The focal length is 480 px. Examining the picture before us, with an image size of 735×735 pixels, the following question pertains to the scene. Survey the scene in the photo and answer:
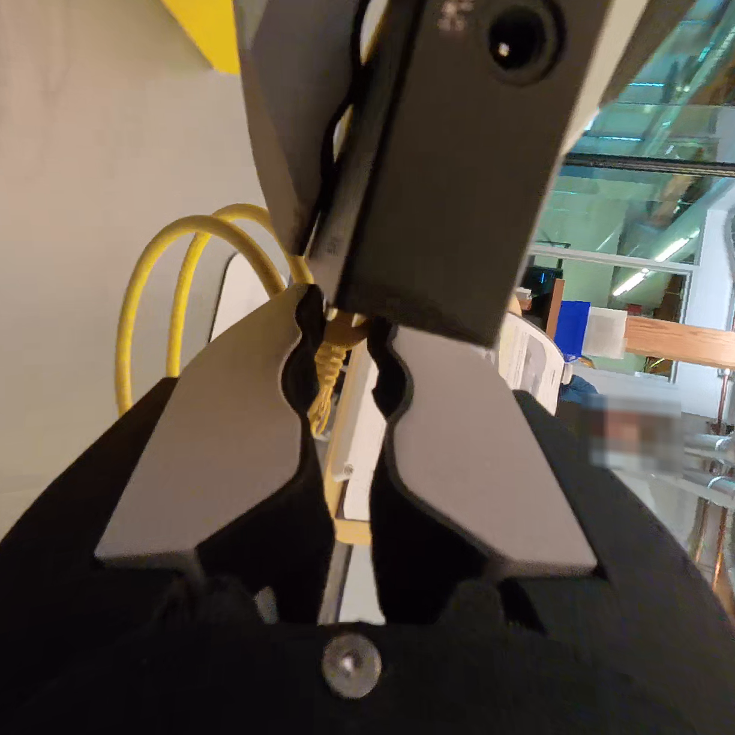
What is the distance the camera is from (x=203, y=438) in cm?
8.0

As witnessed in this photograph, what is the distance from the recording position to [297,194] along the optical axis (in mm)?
104

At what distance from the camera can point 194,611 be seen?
0.064 meters

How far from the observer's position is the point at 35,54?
267 millimetres

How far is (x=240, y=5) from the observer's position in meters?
0.083

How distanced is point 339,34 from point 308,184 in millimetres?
29

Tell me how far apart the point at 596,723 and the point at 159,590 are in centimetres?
4.9

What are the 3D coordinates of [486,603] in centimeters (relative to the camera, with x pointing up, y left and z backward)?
(-2.8, -1.4, -6.1)

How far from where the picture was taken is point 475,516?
7.1 centimetres

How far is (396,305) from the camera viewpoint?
6.1cm

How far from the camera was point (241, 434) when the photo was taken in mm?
81

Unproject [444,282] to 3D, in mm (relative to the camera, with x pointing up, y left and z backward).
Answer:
(11, -9, -60)

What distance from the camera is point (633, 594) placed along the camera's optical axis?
6.4 cm

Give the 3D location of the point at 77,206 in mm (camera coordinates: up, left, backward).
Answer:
(113, 203, -321)
